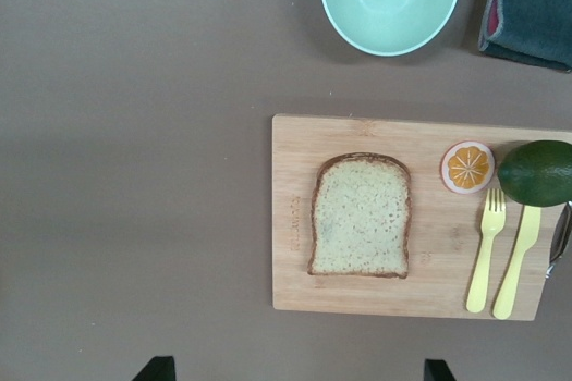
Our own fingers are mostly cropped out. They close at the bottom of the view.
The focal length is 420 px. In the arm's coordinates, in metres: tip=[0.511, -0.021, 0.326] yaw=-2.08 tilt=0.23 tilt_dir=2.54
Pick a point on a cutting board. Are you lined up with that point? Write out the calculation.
Cutting board: at (446, 217)
Where the gripper would land: (324, 173)
Gap right in the picture ≈ 0.136 m
Gap up in the picture ≈ -0.053 m
Picture right, in the arm's axes = (cos(yaw), sin(yaw)) = (cos(-2.08), sin(-2.08)) = (-0.487, -0.873)
Picture up, in the arm's axes = (-sin(yaw), cos(yaw)) = (0.873, -0.487)
Move = gap right · picture right + gap up · picture up = 0.136 · (-0.487, -0.873) + (-0.053) · (0.873, -0.487) = (-0.113, -0.093) m
New position = tip + move = (0.511, -0.021) + (-0.113, -0.093) = (0.398, -0.114) m
Length of the move = √((-0.113)² + (-0.093)²) = 0.146 m
Lined up (within 0.02 m)? 0.146 ≥ 0.02, so no
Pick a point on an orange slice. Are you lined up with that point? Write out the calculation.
Orange slice: at (467, 162)
Where the gripper would land: (324, 173)
Gap right in the picture ≈ 0.153 m
Gap up in the picture ≈ 0.011 m
Picture right, in the arm's axes = (cos(yaw), sin(yaw)) = (cos(-2.08), sin(-2.08)) = (-0.487, -0.873)
Picture up, in the arm's axes = (-sin(yaw), cos(yaw)) = (0.873, -0.487)
Move = gap right · picture right + gap up · picture up = 0.153 · (-0.487, -0.873) + 0.011 · (0.873, -0.487) = (-0.065, -0.139) m
New position = tip + move = (0.511, -0.021) + (-0.065, -0.139) = (0.446, -0.160) m
Length of the move = √((-0.065)² + (-0.139)²) = 0.153 m
Lined up (within 0.02 m)? 0.153 ≥ 0.02, so no
